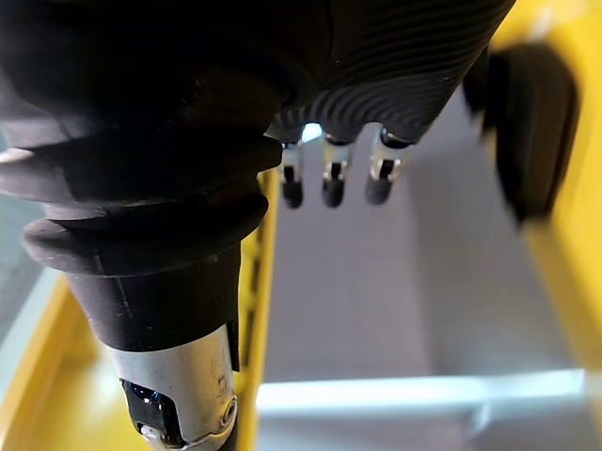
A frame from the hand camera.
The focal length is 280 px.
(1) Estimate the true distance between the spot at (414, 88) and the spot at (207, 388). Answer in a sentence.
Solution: A straight line from the spot at (414, 88) to the spot at (207, 388) would be 113 mm long.
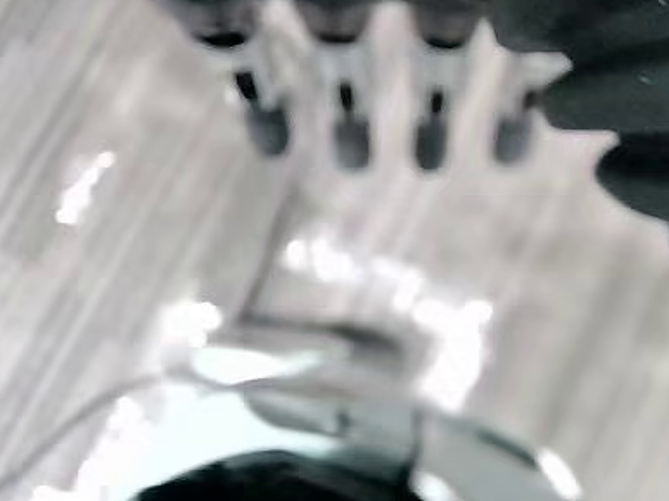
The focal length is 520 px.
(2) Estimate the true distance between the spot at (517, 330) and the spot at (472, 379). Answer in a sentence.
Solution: A straight line from the spot at (517, 330) to the spot at (472, 379) would be 76 mm long.
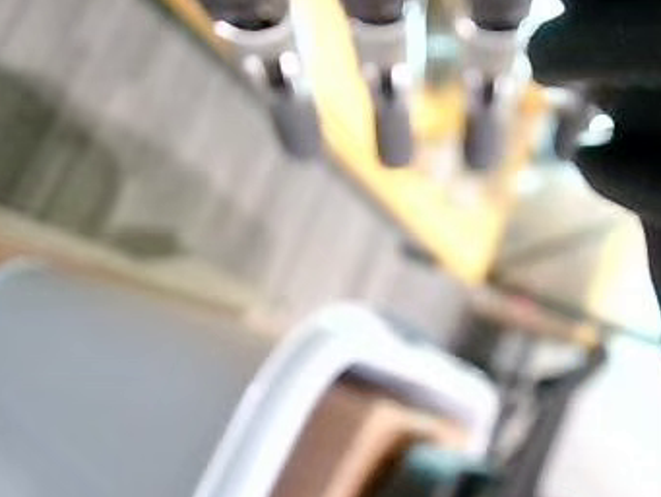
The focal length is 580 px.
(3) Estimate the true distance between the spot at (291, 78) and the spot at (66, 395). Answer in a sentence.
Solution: A straight line from the spot at (291, 78) to the spot at (66, 395) would be 312 mm long.
